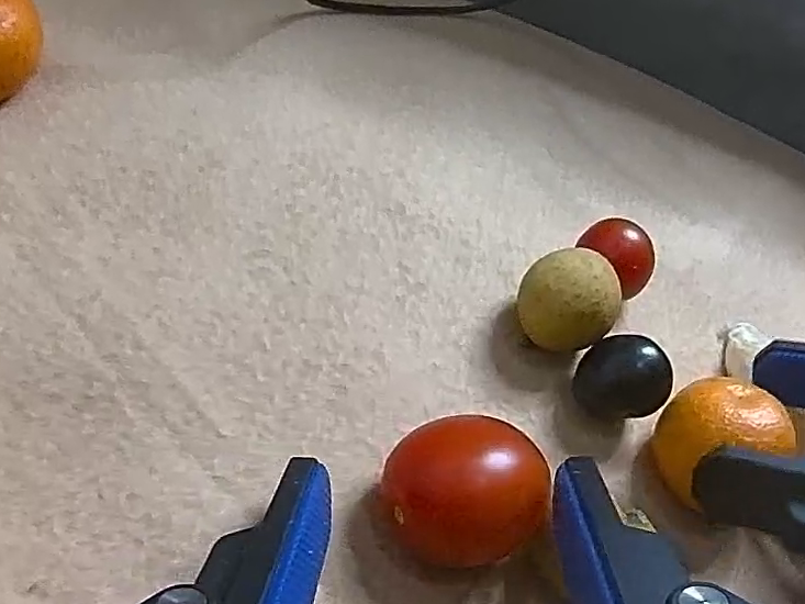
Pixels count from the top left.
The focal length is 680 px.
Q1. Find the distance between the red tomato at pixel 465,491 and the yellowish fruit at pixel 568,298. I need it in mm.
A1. 64 millimetres

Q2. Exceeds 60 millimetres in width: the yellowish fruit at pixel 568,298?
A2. No

